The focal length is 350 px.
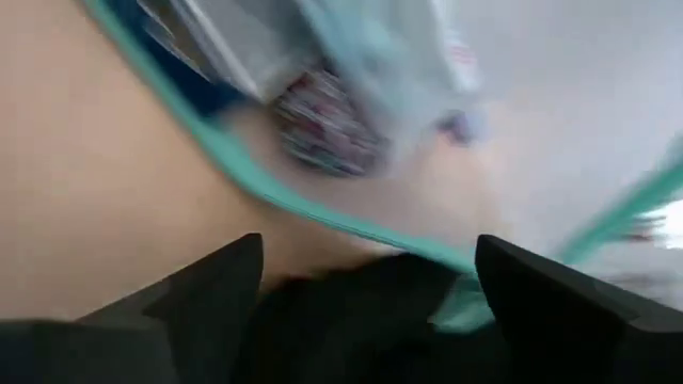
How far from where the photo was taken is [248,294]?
0.091 metres

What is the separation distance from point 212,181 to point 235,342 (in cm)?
7.0

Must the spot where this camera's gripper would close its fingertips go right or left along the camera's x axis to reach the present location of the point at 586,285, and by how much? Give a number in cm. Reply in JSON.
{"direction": "right", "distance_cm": 4.1}

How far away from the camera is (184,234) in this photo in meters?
0.127

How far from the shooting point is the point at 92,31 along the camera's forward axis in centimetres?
10.4

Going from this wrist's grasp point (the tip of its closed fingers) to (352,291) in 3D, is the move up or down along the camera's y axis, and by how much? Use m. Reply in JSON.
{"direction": "down", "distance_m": 0.031}

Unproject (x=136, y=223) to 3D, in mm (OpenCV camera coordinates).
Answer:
(-69, 11, 115)

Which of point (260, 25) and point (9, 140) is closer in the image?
point (9, 140)

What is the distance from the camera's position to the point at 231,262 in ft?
0.266

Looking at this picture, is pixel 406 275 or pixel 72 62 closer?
pixel 72 62

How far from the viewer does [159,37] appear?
11.7 cm

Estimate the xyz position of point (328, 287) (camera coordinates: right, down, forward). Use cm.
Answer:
(-0.7, 4.7, 17.1)

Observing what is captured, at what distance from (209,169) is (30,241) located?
0.188 feet

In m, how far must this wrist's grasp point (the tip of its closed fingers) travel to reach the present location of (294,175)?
0.071

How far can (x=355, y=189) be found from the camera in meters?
0.199

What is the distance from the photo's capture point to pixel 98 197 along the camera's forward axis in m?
0.107

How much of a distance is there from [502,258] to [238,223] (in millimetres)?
101

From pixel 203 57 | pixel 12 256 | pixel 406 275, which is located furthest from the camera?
pixel 406 275

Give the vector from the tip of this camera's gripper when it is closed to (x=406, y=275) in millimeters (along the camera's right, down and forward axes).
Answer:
(25, 27, 79)

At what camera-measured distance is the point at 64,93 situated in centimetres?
10.0

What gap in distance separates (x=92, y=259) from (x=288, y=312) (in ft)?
0.267

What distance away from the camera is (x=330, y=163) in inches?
6.52

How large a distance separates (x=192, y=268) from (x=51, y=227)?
5.5 centimetres

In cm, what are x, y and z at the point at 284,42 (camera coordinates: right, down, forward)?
(-2.4, -6.3, 14.5)

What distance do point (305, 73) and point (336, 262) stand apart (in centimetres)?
9.9

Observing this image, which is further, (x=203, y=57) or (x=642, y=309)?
(x=203, y=57)

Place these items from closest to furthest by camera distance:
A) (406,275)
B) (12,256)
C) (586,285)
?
(586,285) → (12,256) → (406,275)
